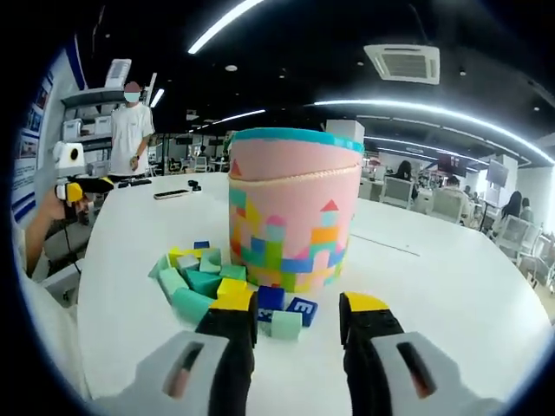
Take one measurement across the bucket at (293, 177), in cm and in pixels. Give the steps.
Actual span ≈ 16.1 cm
Opposite edges: (229, 203), (352, 216)
Span in the image = √((352 - 229)² + (216 - 203)²) = 124 px
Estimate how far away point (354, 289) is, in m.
0.239
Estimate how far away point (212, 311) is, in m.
0.075
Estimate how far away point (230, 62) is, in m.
2.275
